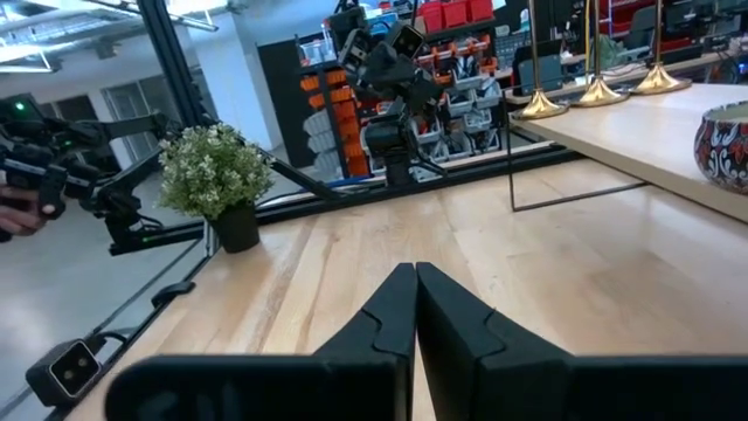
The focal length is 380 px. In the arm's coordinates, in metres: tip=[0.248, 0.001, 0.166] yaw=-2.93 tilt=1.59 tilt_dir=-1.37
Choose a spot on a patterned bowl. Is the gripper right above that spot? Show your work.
Patterned bowl: at (725, 140)
Spot straight below the gripper: below the picture
Gap right in the picture ≈ 0.156 m
Gap up in the picture ≈ 0.081 m
Picture right, in the arm's axes = (cos(yaw), sin(yaw)) = (cos(-2.93), sin(-2.93)) = (-0.978, -0.210)
Picture up, in the arm's axes = (-sin(yaw), cos(yaw)) = (0.210, -0.978)
Move = gap right · picture right + gap up · picture up = 0.156 · (-0.978, -0.210) + 0.081 · (0.210, -0.978) = (-0.136, -0.112) m
Target = tip + move = (0.248, 0.001) + (-0.136, -0.112) = (0.112, -0.111) m
Length of the move = √((-0.136)² + (-0.112)²) = 0.176 m
Lined up (within 0.02 m)? 0.176 ≥ 0.02, so no
